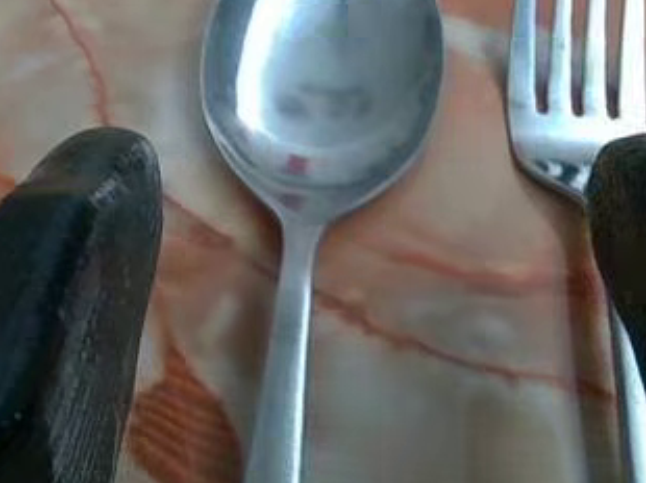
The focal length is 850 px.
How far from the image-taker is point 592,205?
4.25 inches

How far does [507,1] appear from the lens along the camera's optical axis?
0.16 metres

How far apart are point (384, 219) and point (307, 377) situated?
0.03 meters

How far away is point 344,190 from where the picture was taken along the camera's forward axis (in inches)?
5.06

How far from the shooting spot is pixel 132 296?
90 millimetres

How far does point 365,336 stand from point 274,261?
18 mm

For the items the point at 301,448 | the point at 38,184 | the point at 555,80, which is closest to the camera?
the point at 38,184

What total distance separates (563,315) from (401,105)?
0.04m

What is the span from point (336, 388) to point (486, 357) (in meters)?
0.02

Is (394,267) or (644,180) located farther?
(394,267)

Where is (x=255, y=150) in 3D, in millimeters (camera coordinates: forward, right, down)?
(132, -11, -14)

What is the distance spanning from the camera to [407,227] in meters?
0.13

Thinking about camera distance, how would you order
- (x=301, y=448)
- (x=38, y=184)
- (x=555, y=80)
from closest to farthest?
(x=38, y=184)
(x=301, y=448)
(x=555, y=80)

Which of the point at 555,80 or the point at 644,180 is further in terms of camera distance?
the point at 555,80

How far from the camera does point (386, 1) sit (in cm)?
14.3

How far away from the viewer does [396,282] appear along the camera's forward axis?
0.12 meters

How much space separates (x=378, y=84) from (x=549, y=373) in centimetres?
5.3

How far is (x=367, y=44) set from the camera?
0.14 metres

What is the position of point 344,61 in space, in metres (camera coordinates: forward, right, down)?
(0.139, 0.003, -0.030)

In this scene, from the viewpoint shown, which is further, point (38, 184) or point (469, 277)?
point (469, 277)

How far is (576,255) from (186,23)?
7.9cm

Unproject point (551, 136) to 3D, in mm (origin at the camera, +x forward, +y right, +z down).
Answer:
(138, 36, -17)

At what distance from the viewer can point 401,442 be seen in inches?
4.33
